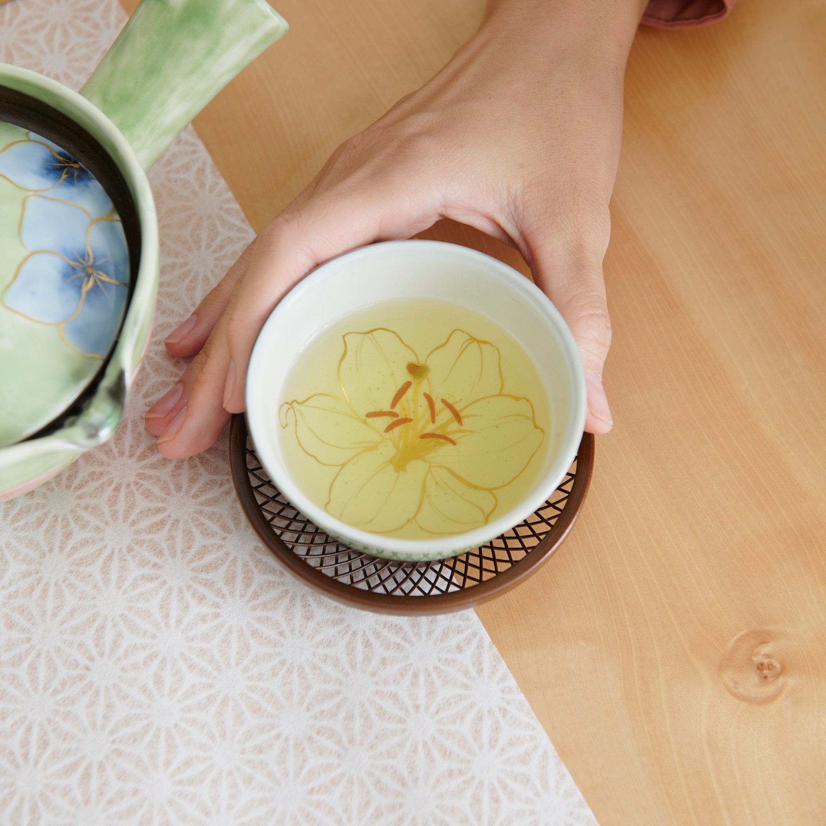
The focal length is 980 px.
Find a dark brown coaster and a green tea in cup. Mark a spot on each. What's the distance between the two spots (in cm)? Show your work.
Dark brown coaster: pixel (395, 575), depth ≈ 28.6 cm
Green tea in cup: pixel (414, 419), depth ≈ 28.3 cm
Gap across the image ≈ 4.5 cm
Depth gap = 28.6 − 28.3 = 0.3 cm
Distance = √(gap across the image² + depth gap²) = √(4.5² + 0.3²) = 4.5 cm
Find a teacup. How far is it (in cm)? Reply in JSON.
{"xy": [431, 285], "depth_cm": 28.2}
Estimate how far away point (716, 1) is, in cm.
35.9
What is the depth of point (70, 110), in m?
0.228
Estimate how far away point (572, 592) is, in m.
0.296
